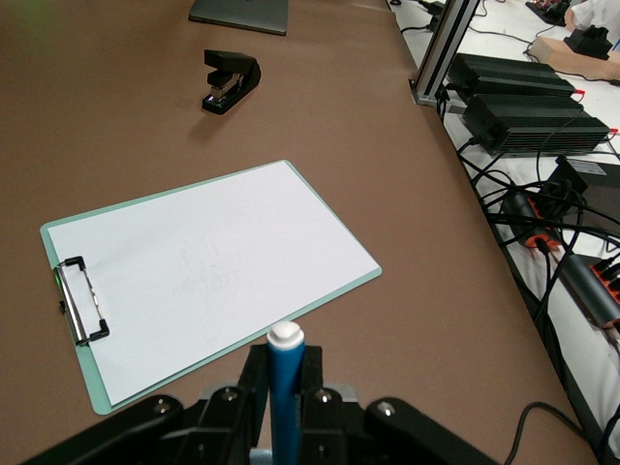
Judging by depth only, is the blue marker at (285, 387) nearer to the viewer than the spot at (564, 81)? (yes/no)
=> yes
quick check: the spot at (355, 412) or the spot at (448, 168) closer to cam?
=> the spot at (355, 412)
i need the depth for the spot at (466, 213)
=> ~542 mm
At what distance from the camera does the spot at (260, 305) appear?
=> ~379 mm
